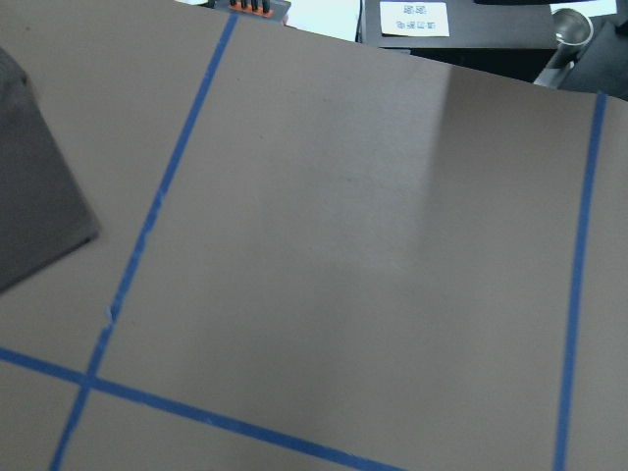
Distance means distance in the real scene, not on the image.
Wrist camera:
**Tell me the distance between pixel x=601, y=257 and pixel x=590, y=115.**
Roughly 154 mm in a straight line.

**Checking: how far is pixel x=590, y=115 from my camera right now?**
Roughly 472 mm.

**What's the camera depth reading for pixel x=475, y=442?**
Maybe 382 mm.

